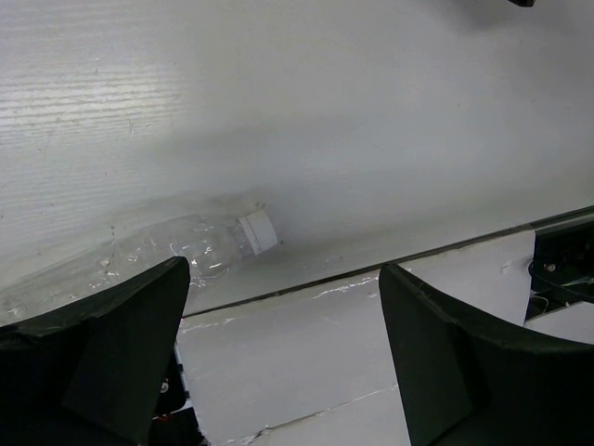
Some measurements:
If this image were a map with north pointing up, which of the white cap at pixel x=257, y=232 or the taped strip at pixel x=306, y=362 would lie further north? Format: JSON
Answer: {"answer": "the white cap"}
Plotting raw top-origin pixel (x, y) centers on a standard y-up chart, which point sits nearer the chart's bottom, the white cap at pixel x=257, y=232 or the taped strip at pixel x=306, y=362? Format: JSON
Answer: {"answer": "the white cap"}
